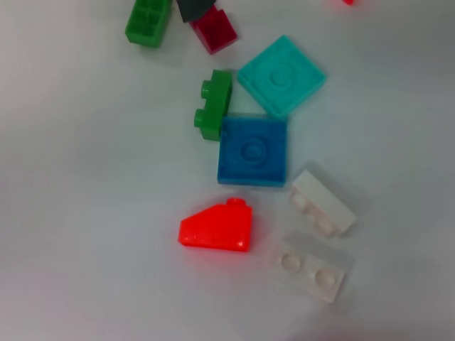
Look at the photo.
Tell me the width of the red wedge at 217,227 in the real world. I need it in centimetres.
2.0

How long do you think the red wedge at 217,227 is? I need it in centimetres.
3.1

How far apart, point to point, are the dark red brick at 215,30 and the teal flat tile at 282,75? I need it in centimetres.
4.5

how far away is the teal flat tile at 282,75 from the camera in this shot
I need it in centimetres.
21.9

